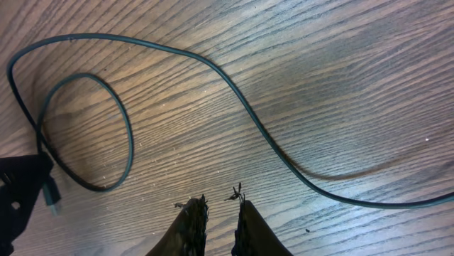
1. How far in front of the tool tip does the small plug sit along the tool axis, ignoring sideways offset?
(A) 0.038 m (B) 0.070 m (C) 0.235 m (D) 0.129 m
D
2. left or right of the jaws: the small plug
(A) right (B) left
B
